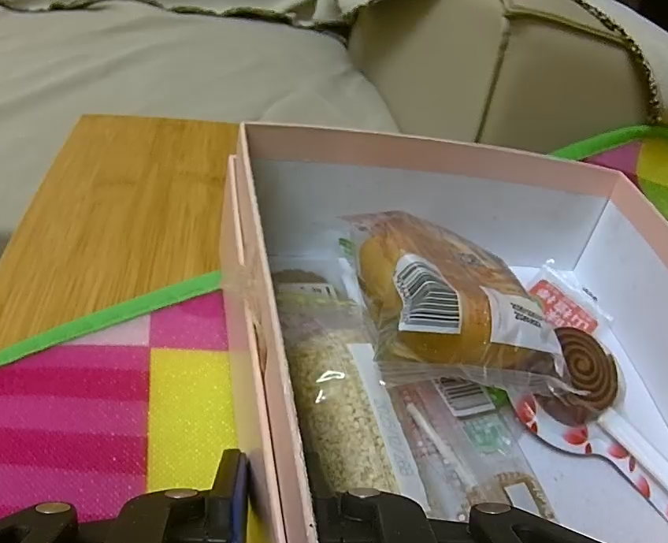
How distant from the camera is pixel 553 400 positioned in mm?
212

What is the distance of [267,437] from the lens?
0.12 m

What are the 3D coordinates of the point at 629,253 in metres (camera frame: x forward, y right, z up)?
(0.259, 0.142, 0.011)

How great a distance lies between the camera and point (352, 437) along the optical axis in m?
0.17

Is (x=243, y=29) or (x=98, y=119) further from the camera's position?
(x=243, y=29)

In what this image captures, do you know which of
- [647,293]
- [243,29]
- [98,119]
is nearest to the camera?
[647,293]

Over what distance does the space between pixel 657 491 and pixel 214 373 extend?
0.587 ft

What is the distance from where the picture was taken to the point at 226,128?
39.4cm

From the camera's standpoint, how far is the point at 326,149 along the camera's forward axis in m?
0.24

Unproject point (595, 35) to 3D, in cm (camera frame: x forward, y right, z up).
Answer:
(39.6, 20.3, 18.2)

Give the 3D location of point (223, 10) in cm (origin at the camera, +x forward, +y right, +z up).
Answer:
(87.8, -16.8, 42.5)

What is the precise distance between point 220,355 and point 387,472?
86mm

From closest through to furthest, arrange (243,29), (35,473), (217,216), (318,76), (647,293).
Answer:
1. (35,473)
2. (647,293)
3. (217,216)
4. (318,76)
5. (243,29)

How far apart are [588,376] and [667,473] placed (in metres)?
0.05

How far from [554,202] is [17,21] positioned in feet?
2.61

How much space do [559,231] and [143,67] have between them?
514mm

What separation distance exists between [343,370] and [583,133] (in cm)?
35.6

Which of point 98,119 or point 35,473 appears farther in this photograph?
point 98,119

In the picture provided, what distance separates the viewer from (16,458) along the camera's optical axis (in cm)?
15.8

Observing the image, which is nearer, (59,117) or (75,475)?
(75,475)

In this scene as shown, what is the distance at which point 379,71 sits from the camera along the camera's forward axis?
2.232 feet

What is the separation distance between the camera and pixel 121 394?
190 mm

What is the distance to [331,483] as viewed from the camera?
0.16 m
